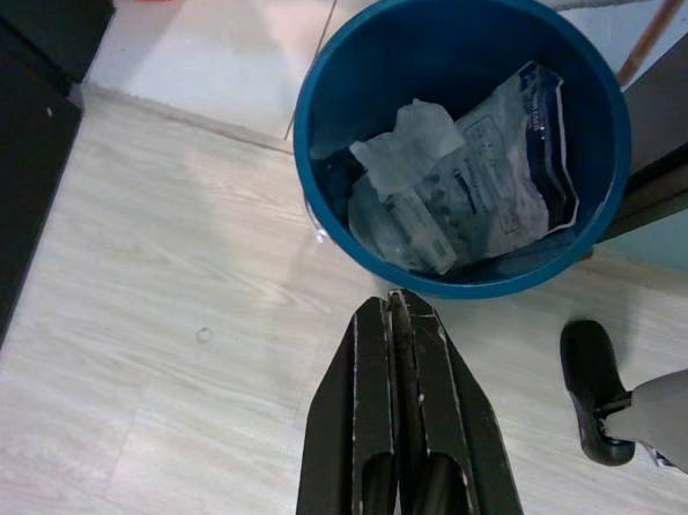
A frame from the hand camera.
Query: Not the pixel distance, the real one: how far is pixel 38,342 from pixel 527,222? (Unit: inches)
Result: 27.7
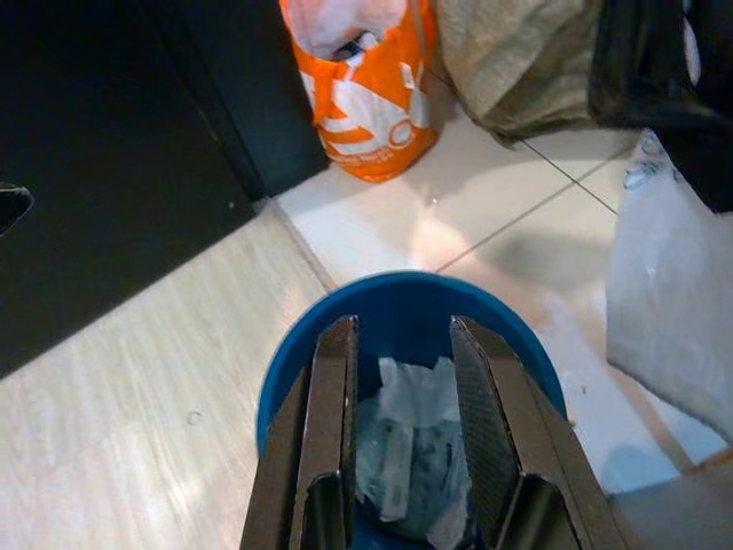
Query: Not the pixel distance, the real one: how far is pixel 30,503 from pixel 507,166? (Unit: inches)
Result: 39.8
